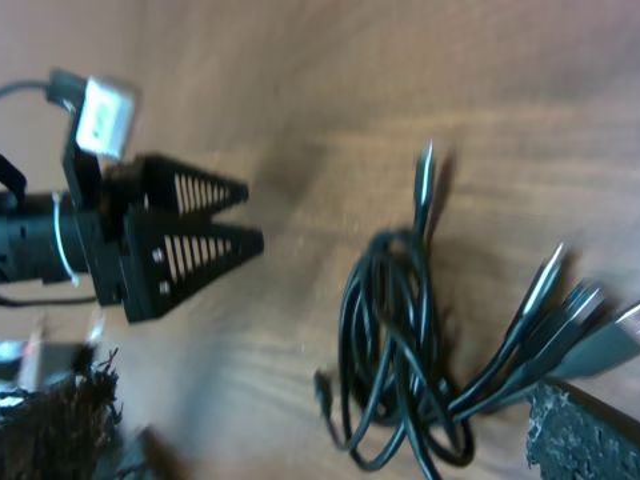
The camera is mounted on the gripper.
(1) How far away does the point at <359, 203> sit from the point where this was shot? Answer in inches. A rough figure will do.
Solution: 11 in
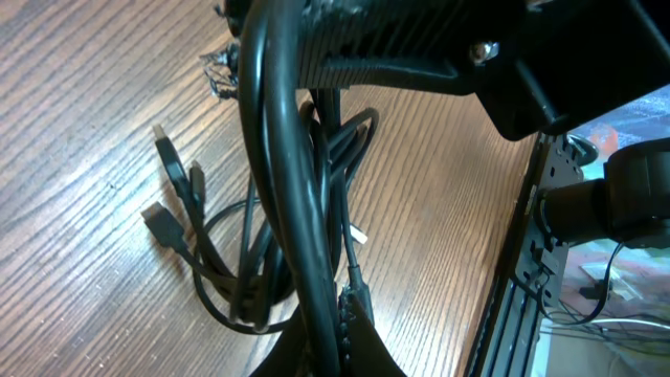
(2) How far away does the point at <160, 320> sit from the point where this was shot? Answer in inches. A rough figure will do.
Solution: 9 in
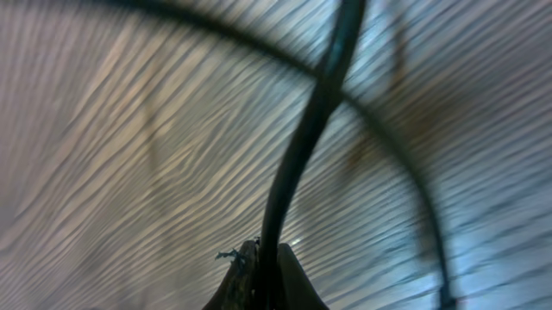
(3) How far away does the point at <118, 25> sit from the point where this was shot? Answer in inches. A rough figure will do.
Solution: 6 in
